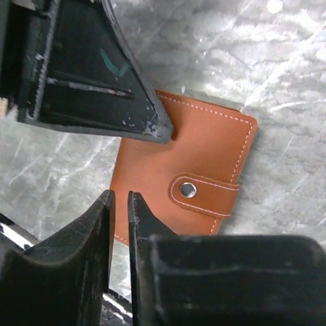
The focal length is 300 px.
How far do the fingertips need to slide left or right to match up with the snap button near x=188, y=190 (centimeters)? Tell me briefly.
4.0 cm to the right or so.

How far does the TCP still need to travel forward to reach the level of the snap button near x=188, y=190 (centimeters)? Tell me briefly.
About 2.3 cm along the axis.

